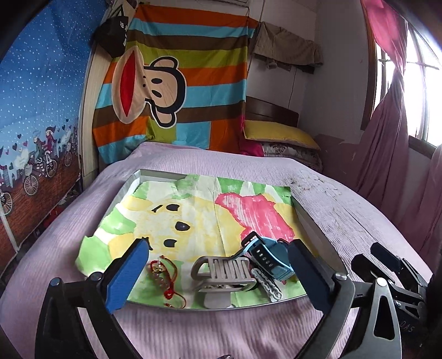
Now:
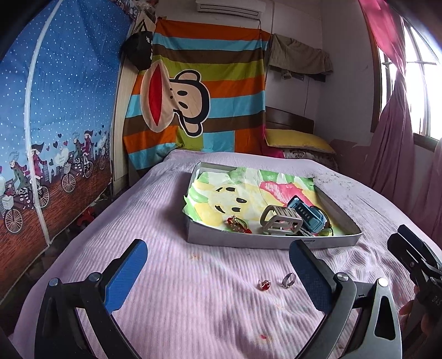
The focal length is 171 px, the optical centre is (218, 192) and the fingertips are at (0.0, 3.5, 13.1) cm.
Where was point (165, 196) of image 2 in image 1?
[81, 225]
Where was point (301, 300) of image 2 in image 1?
out of view
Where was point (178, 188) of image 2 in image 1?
[100, 211]
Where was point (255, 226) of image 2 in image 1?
[188, 274]
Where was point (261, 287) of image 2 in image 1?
out of view
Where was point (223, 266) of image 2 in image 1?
[132, 337]
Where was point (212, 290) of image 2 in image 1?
out of view
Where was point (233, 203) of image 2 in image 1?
[169, 232]
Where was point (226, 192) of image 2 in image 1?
[165, 212]
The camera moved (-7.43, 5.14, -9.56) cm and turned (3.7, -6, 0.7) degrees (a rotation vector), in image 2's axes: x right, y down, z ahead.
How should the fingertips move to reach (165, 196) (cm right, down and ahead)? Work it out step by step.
Match in image 1: (81, 225)
Lens distortion: too large to triangulate
Depth by eye: about 28.3 cm
Right of the camera: about -9.0 cm
Down from the camera: about 0.7 cm
From the fingertips = (right, down, depth) - fingertips = (-9.0, 0.7, 28.3) - (0.0, 3.5, 13.1) = (-9.0, -2.8, 15.2) cm
Between the fingers? no
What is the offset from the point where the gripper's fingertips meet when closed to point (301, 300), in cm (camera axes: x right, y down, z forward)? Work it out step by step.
Match in image 1: out of view, so can't triangulate
Depth by eye: about 15.5 cm
Right of the camera: about 9.9 cm
Down from the camera: about 12.8 cm
From the fingertips = (right, down, depth) - fingertips = (9.9, 12.8, 15.5) - (0.0, 3.5, 13.1) = (9.9, 9.3, 2.4) cm
Between the fingers? no
